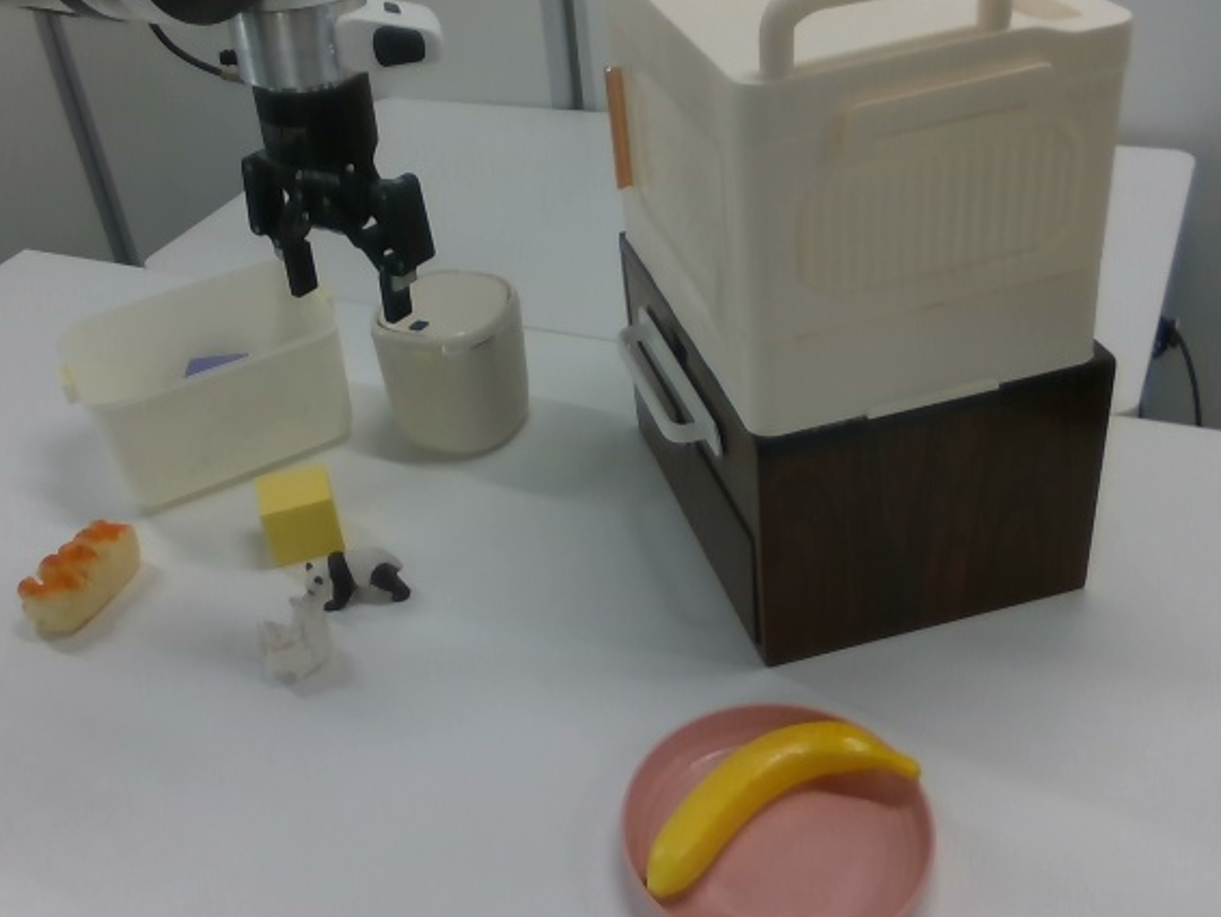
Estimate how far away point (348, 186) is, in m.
0.853
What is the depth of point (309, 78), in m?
0.801
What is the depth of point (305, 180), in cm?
87.6
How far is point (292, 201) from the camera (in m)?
0.881
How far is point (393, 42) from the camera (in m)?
0.809
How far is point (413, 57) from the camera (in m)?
0.816
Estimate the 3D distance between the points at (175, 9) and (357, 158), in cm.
16.7
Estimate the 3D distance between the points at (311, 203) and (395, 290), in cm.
8.2
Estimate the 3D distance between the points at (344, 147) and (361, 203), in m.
0.040
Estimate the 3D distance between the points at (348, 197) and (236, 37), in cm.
12.1
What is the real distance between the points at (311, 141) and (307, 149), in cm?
0.7
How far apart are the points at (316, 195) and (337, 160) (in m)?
0.047
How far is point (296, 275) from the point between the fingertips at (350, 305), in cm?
4.7
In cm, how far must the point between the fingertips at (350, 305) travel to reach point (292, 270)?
4.9
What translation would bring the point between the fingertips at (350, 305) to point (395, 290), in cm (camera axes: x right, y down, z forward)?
3.7, -0.7, -4.7
